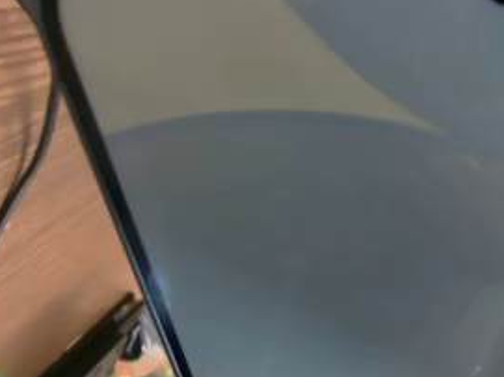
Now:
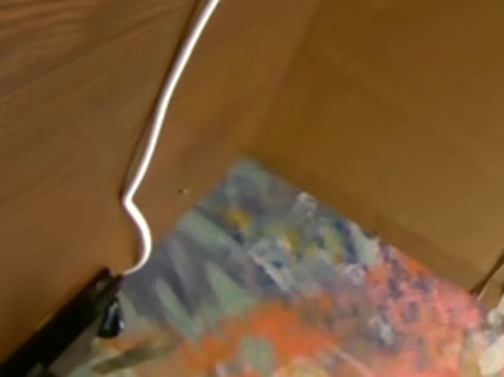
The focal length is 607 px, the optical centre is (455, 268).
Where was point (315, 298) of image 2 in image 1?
hidden
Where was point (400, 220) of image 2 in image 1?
hidden
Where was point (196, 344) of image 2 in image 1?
hidden
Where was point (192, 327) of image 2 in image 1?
hidden
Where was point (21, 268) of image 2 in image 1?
[59, 289]
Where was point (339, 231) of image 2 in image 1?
hidden
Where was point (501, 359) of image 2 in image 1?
out of view
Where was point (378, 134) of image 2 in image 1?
hidden
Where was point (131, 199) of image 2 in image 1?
hidden
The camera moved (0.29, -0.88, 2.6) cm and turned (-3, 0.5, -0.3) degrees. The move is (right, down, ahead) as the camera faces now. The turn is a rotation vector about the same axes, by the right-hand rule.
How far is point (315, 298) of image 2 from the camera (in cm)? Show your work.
In image 1: hidden, so can't triangulate
Depth by eye: about 110.7 cm
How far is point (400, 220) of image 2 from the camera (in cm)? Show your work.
In image 1: hidden, so can't triangulate
Depth by eye: about 98.8 cm
